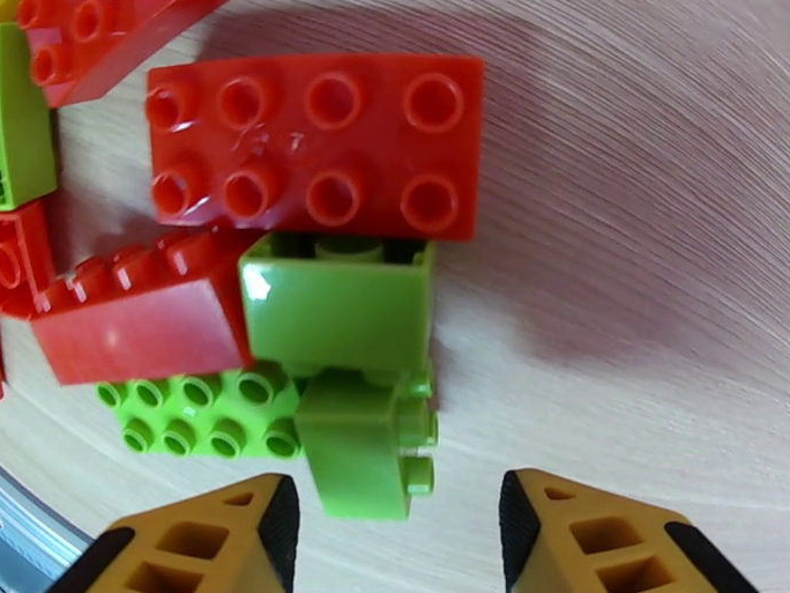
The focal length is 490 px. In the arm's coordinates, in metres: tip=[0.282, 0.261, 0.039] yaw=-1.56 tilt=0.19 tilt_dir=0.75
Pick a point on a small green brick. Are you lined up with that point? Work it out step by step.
Small green brick: at (360, 445)
Going straight down, the gripper lands at: (402, 490)
Error right in the image ≈ -0.008 m
Error up in the image ≈ 0.013 m
Image right, in the arm's axes = (cos(yaw), sin(yaw)) = (cos(-1.56), sin(-1.56)) = (0.011, -1.000)
Image up, in the arm's axes = (-sin(yaw), cos(yaw)) = (1.000, 0.011)
Move = error right × image right + error up × image up = -0.008 × (0.011, -1.000) + 0.013 × (1.000, 0.011) = (0.013, 0.008) m
Target = tip + move = (0.282, 0.261) + (0.013, 0.008) = (0.295, 0.269) m
Length of the move = √(0.013² + 0.008²) = 0.015 m
Lined up (within 0.02 m)? 0.015 < 0.02, so yes
